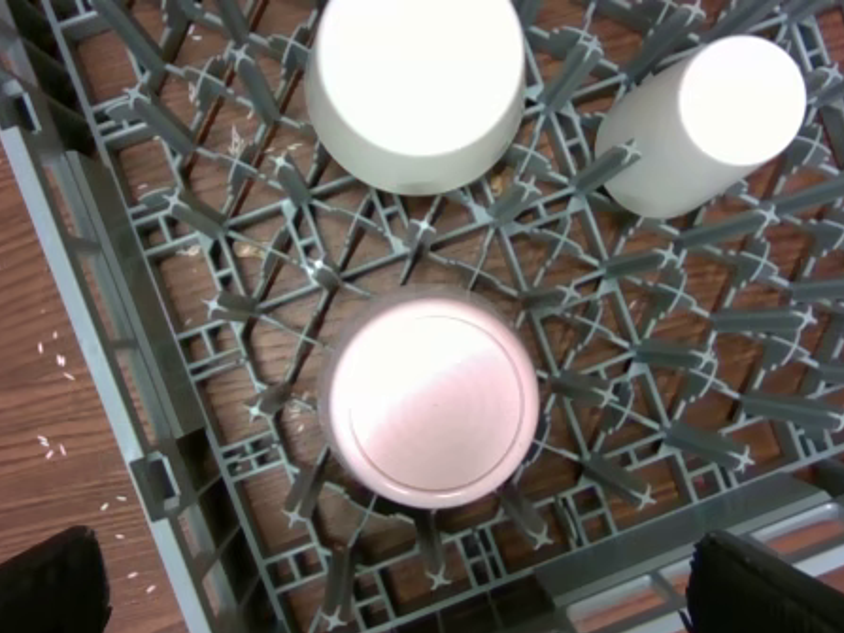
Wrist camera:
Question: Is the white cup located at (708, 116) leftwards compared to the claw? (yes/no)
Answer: no

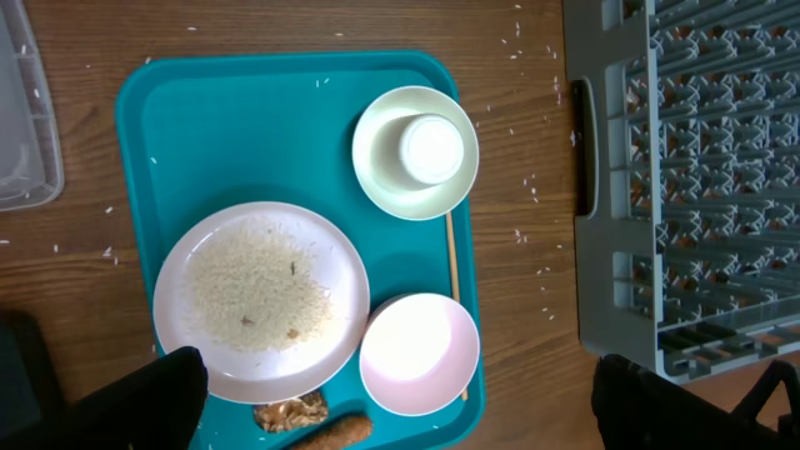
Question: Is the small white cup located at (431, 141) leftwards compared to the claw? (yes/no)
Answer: no

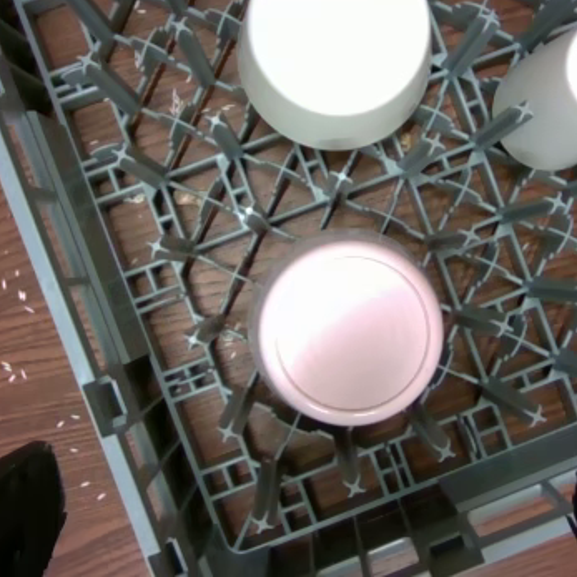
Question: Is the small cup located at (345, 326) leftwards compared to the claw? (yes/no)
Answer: no

